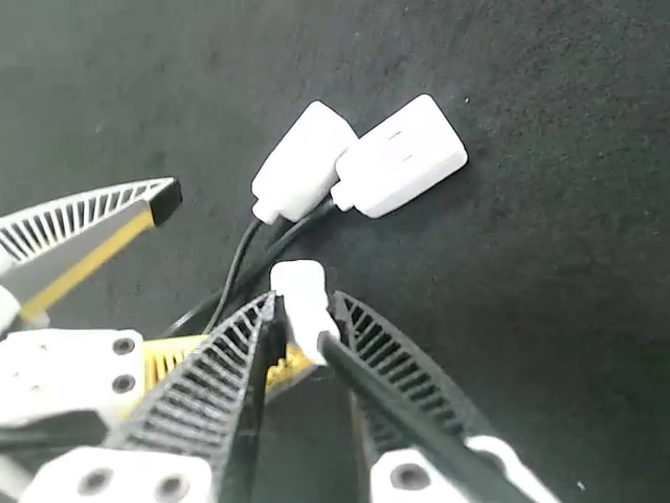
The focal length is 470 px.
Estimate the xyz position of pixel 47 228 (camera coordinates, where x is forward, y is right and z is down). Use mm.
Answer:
(161, -95, -5)

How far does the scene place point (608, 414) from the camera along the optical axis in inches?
6.34

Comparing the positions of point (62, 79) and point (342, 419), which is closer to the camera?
point (342, 419)

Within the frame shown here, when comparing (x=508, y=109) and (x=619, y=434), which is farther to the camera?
(x=508, y=109)

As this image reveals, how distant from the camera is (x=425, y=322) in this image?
0.19 meters

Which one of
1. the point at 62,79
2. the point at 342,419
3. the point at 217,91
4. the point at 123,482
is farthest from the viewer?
the point at 62,79

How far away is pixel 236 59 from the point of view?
269 mm

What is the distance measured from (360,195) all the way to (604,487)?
13.4cm

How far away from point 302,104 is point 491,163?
10.1cm

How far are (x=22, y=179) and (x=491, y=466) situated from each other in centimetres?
34.9

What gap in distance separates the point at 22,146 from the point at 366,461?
350mm

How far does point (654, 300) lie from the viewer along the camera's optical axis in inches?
6.42

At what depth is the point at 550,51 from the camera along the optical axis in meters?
0.20

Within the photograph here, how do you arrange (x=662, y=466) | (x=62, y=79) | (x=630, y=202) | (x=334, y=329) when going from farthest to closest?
1. (x=62, y=79)
2. (x=630, y=202)
3. (x=662, y=466)
4. (x=334, y=329)

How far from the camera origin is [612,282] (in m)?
0.17

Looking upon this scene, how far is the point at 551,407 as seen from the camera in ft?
0.55

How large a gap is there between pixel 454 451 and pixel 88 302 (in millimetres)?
251

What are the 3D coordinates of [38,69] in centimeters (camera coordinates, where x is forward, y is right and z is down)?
(34.5, -21.1, -12.7)

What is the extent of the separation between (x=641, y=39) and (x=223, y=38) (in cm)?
20.9

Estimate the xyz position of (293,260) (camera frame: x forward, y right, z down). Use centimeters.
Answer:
(22.3, -1.7, 0.7)

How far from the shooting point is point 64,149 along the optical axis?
1.024 ft

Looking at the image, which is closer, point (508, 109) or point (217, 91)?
point (508, 109)

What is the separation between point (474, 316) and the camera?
0.18 meters
